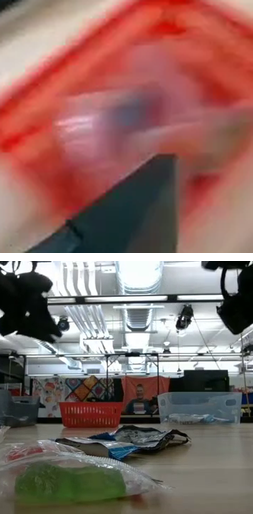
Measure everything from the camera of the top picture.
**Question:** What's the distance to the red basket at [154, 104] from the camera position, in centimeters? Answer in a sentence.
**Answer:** The red basket at [154, 104] sits 30 cm from the camera.

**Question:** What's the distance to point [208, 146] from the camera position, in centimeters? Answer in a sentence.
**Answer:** Point [208, 146] sits 29 cm from the camera.

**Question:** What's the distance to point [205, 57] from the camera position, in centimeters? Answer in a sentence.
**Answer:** Point [205, 57] sits 33 cm from the camera.

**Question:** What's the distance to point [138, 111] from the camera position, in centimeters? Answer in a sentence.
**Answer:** Point [138, 111] sits 30 cm from the camera.

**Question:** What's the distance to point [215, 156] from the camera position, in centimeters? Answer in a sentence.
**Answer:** Point [215, 156] sits 29 cm from the camera.

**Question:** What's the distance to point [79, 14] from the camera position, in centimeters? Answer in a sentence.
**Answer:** Point [79, 14] sits 39 cm from the camera.

